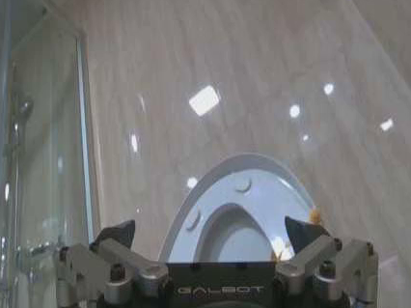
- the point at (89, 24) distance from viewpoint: 169 centimetres
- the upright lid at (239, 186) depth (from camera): 66 centimetres
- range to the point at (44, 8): 142 centimetres
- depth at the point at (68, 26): 155 centimetres
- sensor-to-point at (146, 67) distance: 134 centimetres
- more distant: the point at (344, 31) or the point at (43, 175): the point at (43, 175)
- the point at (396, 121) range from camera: 79 centimetres
